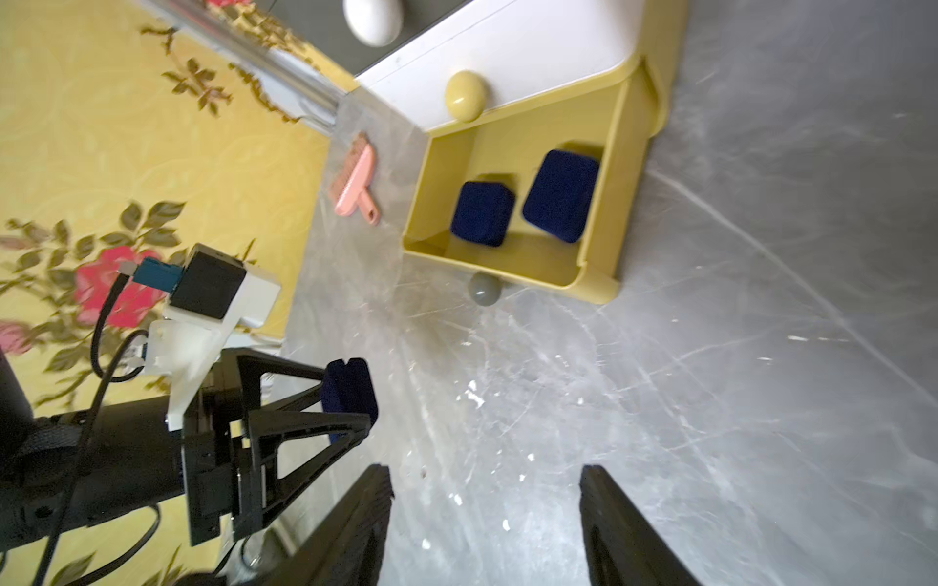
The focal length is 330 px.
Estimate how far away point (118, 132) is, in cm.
52.2
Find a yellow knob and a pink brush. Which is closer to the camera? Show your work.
Yellow knob: pixel (467, 94), depth: about 21.9 cm
Pink brush: pixel (350, 194), depth: about 56.7 cm
Comparison: 21.9 < 56.7
Closer: yellow knob
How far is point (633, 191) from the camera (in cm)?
23.5
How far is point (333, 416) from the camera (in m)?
0.237
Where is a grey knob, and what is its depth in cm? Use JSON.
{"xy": [483, 283], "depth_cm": 27.5}
